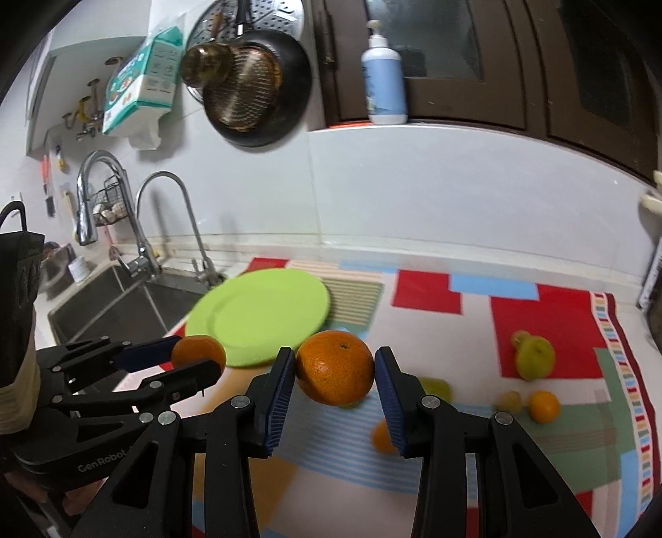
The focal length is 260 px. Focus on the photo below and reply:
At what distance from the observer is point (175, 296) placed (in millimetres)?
497

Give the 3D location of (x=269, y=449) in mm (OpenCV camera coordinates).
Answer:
(-20, 52, 66)

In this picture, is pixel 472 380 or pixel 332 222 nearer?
pixel 472 380

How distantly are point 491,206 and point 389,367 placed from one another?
1.157ft

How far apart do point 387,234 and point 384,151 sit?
14.1 cm

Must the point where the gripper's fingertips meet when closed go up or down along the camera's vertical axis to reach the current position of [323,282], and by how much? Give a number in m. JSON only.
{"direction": "up", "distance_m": 0.041}

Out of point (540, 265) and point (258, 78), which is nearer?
point (258, 78)

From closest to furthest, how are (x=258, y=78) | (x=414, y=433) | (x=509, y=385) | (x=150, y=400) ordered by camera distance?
(x=414, y=433) → (x=150, y=400) → (x=509, y=385) → (x=258, y=78)

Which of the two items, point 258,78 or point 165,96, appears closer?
point 258,78

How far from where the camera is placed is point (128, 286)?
57.6 cm

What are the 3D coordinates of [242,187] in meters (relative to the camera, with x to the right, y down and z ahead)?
(-0.187, -0.196, 0.465)

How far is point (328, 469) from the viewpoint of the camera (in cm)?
18.0

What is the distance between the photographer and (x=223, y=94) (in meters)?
0.32

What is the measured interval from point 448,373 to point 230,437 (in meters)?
0.26

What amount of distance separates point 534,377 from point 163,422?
1.020 ft

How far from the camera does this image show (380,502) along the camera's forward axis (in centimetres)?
14.9

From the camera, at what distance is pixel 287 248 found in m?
0.49

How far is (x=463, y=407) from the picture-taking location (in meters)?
0.21

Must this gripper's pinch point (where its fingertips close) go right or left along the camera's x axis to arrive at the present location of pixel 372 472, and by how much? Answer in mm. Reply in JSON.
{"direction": "right", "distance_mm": 31}

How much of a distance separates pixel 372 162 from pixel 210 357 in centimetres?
34.8

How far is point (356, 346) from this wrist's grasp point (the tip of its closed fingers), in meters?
0.01

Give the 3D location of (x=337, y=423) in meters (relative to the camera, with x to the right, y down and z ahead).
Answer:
(0.003, 0.134, 0.221)

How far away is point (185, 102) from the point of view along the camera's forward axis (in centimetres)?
38.2

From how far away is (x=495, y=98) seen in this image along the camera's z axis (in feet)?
0.90

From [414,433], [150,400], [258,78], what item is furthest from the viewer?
[258,78]

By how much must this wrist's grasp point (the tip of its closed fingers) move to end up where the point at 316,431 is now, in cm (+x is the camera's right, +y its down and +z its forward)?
(-1.8, 10.4, 8.5)

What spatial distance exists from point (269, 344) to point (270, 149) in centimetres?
33.2
